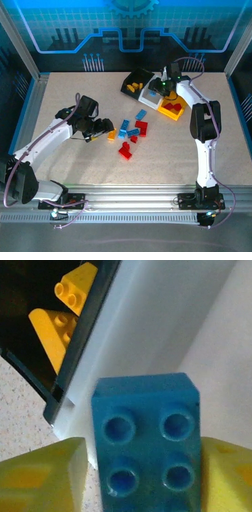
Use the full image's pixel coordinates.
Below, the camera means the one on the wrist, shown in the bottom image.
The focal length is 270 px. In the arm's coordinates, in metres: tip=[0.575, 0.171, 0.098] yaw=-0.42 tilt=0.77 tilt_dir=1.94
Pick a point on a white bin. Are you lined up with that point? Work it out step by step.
White bin: pixel (176, 281)
Where the gripper would land if lowered straight down: (140, 450)
Error right in the image ≈ -0.001 m
Error up in the image ≈ 0.069 m
Image right, in the arm's axes = (cos(yaw), sin(yaw)) = (cos(-0.42), sin(-0.42)) = (0.913, -0.408)
Image up, in the arm's axes = (-sin(yaw), cos(yaw)) = (0.408, 0.913)
Move = error right × image right + error up × image up = -0.001 × (0.913, -0.408) + 0.069 × (0.408, 0.913) = (0.027, 0.063) m
Goal = tip + move = (0.575, 0.171) + (0.027, 0.063) = (0.602, 0.234) m
Length of the move = √(0.027² + 0.063²) = 0.069 m
Lined up (within 0.02 m)? 0.069 ≥ 0.02, so no
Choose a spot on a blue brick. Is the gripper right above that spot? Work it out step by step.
Blue brick: pixel (145, 438)
Where the gripper would land if lowered straight down: (140, 450)
Error right in the image ≈ 0.010 m
Error up in the image ≈ 0.009 m
Image right, in the arm's axes = (cos(yaw), sin(yaw)) = (cos(-0.42), sin(-0.42)) = (0.913, -0.408)
Image up, in the arm's axes = (-sin(yaw), cos(yaw)) = (0.408, 0.913)
Move = error right × image right + error up × image up = 0.010 × (0.913, -0.408) + 0.009 × (0.408, 0.913) = (0.013, 0.004) m
Goal = tip + move = (0.575, 0.171) + (0.013, 0.004) = (0.588, 0.175) m
Length of the move = √(0.013² + 0.004²) = 0.014 m
Lined up (within 0.02 m)? 0.014 < 0.02, so yes
